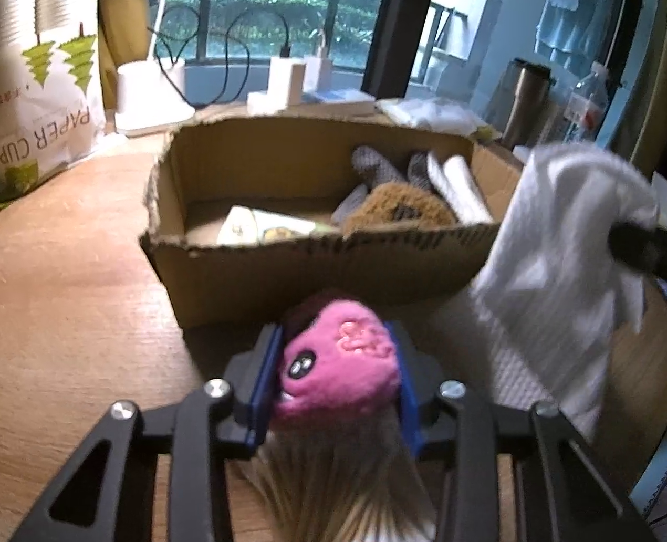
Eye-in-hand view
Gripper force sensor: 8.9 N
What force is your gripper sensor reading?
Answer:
8.9 N
Which is farther from the spot the photo was taken from, the pink plush toy located at (341, 365) or the point located at (260, 228)? Answer in a sentence.
Answer:
The point located at (260, 228) is further away.
From this vantage point, how far off is the surface at (254, 403)? Tell me briefly.
Answer:
3.0 inches, roughly.
Identify whichever of the brown plush located at (402, 207) and the cardboard box located at (313, 245) lies farther from the camera. Answer in a sentence.
Answer:
The brown plush is further away.
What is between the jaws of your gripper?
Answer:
A pink plush toy with a face is between the gripper's jaws.
What's the camera's distance to the surface at (581, 177)? Tell me briefly.
Answer:
Estimated at 3.7 inches.
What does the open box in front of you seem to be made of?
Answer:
It seems to be made of brown corrugated cardboard.
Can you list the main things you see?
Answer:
I see a pink plush toy, an open cardboard box with a few items in it, a white cloth, a paper cup package, white chargers with cables and some bottles by a window.
